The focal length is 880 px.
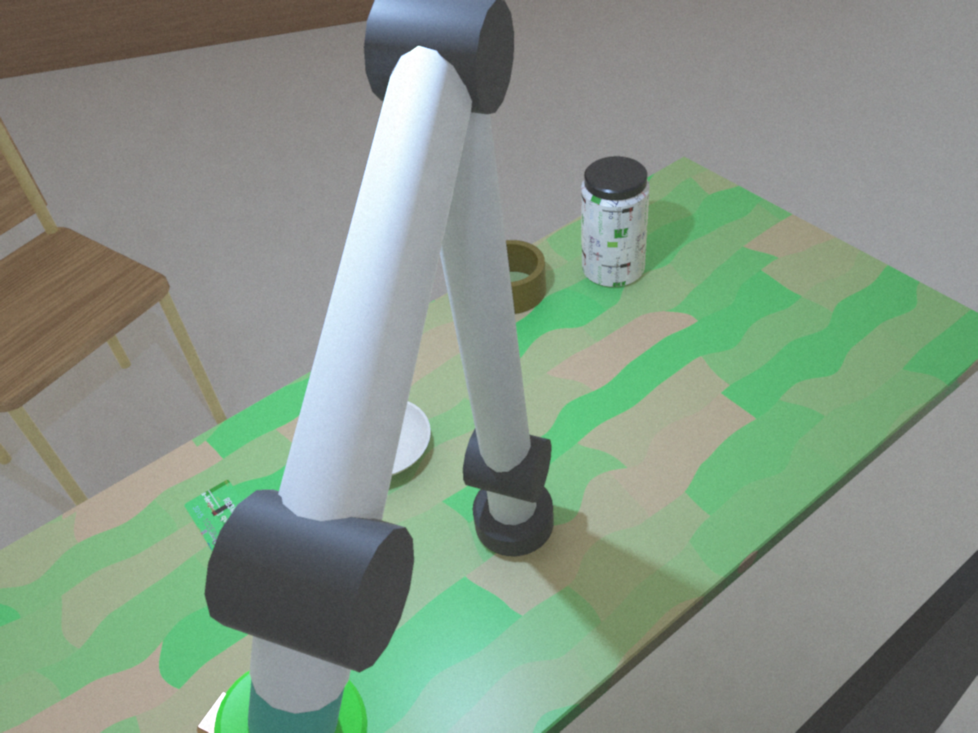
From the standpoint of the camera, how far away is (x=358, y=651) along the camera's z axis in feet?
1.193

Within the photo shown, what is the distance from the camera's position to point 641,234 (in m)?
1.108

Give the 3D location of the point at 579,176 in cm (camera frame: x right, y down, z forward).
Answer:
(29.3, -61.3, 284.3)

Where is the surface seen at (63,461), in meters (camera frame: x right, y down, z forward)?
(-1.055, 0.235, 2.187)

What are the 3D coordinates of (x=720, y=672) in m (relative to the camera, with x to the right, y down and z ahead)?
(0.441, 0.585, 1.688)

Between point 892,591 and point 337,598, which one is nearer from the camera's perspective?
point 337,598

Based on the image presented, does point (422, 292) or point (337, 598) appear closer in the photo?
point (337, 598)

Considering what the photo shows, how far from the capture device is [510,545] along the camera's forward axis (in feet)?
2.863

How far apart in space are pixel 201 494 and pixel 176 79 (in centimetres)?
300.1

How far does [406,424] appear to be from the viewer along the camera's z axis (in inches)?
39.91

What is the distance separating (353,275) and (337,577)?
148mm

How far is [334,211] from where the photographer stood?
9.252 feet

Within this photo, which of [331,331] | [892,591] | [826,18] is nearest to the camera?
[331,331]

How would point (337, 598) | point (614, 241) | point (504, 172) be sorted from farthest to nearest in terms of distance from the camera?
point (504, 172), point (614, 241), point (337, 598)

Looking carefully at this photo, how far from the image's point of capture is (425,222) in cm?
44.4

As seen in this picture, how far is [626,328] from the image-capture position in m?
1.104

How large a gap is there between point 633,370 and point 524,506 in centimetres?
27.1

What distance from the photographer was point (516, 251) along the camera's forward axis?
1169 millimetres

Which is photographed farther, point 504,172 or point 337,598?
point 504,172

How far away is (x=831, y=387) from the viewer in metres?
1.011

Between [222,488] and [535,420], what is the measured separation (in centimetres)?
35.7

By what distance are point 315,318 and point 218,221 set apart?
619mm

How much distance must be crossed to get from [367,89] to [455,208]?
2956 mm
